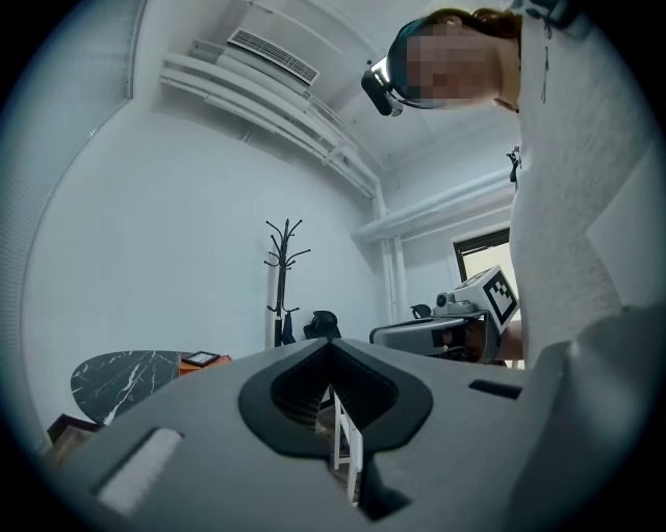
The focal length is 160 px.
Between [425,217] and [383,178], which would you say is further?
[383,178]

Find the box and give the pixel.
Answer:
[186, 367]

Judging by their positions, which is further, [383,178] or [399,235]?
[383,178]

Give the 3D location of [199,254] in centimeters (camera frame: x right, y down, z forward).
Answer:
(-93.7, -6.4, 92.1)

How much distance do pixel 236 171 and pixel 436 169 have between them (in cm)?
251.6

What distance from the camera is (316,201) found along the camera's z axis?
6.164 feet

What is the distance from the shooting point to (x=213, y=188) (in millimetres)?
1063

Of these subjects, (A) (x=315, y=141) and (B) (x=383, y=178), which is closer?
(A) (x=315, y=141)

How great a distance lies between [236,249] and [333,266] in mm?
1030

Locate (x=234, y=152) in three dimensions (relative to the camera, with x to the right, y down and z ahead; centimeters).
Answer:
(-97.4, -112.0, 123.8)

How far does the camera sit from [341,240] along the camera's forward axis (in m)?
2.018

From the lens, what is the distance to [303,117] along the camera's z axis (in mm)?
1240

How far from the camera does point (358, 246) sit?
224.0 cm

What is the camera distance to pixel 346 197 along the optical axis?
2344mm

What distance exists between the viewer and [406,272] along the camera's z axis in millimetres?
1942

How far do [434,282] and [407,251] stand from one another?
53.8cm

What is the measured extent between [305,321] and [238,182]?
1.429 m

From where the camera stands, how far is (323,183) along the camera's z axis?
2047mm
